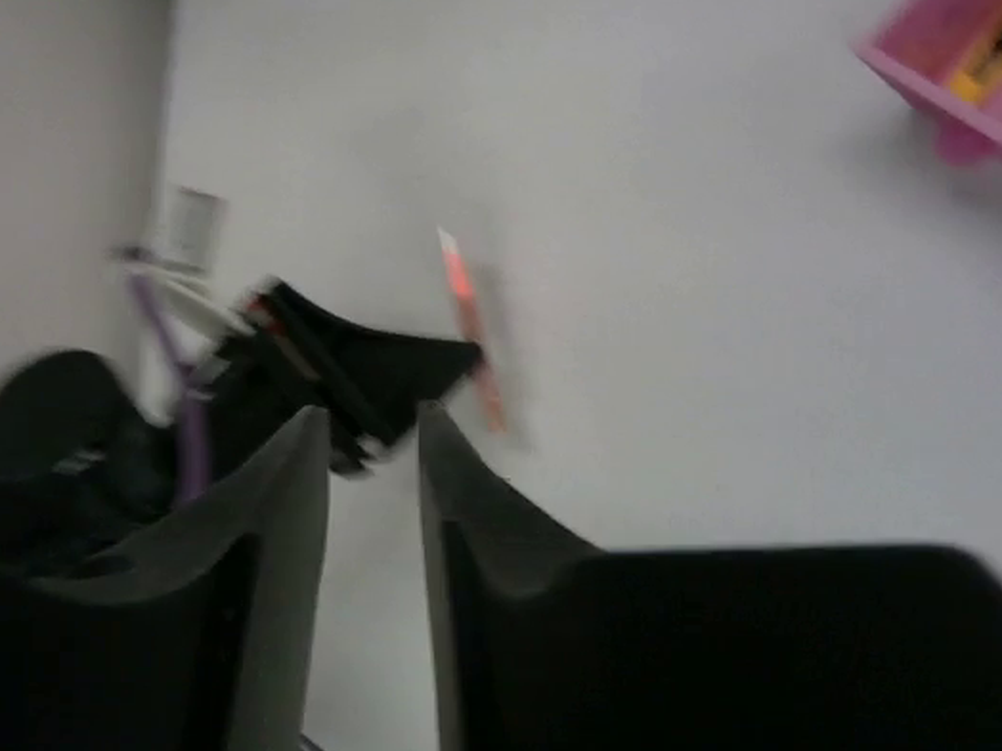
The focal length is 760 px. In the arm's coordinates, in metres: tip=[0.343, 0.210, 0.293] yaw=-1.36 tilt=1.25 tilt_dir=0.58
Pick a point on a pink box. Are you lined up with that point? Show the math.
Pink box: at (947, 48)
Going straight down, the gripper lands at: (837, 449)
Error right in the image ≈ 0.067 m
Error up in the image ≈ 0.145 m
Image right, in the arm's axes = (cos(yaw), sin(yaw)) = (cos(-1.36), sin(-1.36)) = (0.209, -0.978)
Image up, in the arm's axes = (-sin(yaw), cos(yaw)) = (0.978, 0.209)
Move = error right × image right + error up × image up = 0.067 × (0.209, -0.978) + 0.145 × (0.978, 0.209) = (0.156, -0.035) m
Goal = tip + move = (0.343, 0.210) + (0.156, -0.035) = (0.499, 0.175) m
Length of the move = √(0.156² + (-0.035)²) = 0.160 m
Lined up (within 0.02 m)? 0.160 ≥ 0.02, so no
